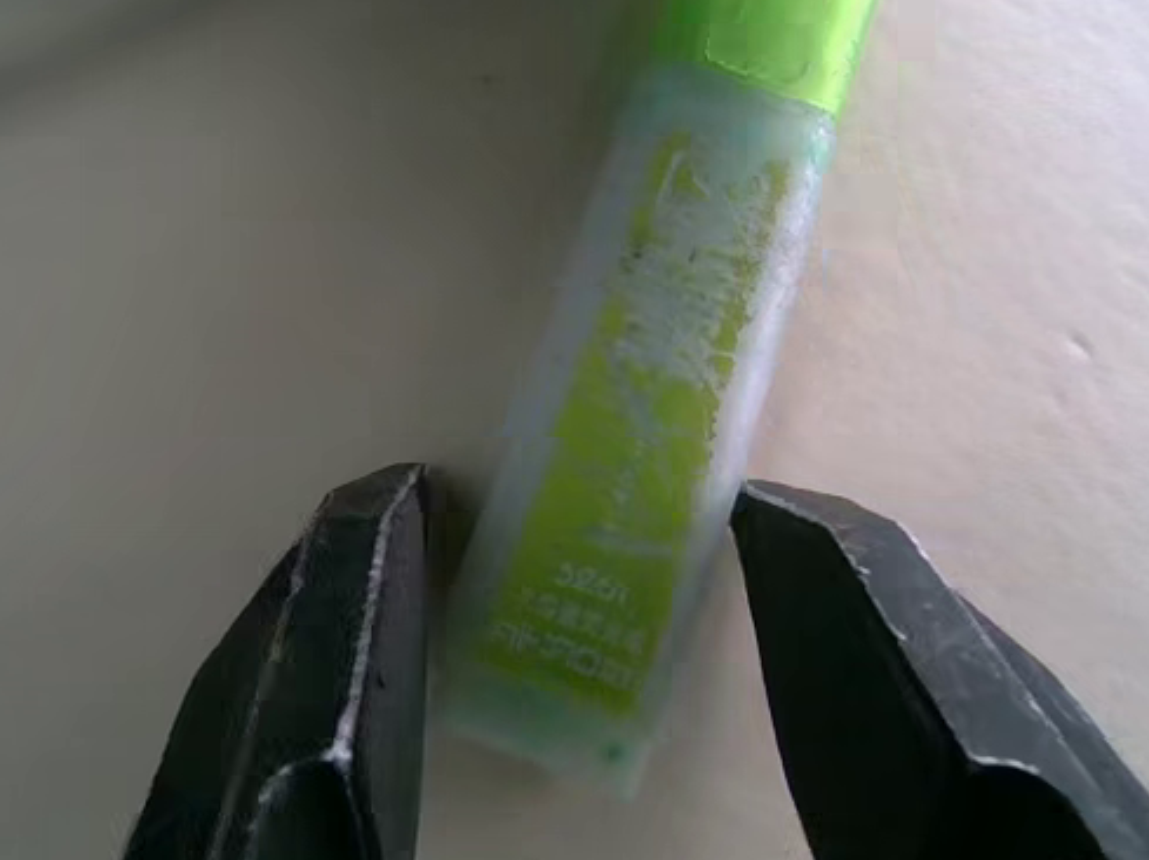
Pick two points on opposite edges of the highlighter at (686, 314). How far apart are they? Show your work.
Actual size ≈ 2.3 cm
Edges: (565, 274), (777, 344)
Size in pixels = √((777 − 565)² + (344 − 274)²) = 223 px
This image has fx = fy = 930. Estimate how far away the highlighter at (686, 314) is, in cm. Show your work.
Distance = focal length × actual size / size in pixels = 930 × 2.3 / 223 = 9.6 cm
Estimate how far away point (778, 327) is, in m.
0.098
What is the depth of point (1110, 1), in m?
0.119
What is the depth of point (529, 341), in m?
0.106
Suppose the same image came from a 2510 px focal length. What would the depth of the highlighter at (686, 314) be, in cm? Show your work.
Distance = focal length × actual size / size in pixels = 2510 × 2.3 / 223 = 25.9 cm
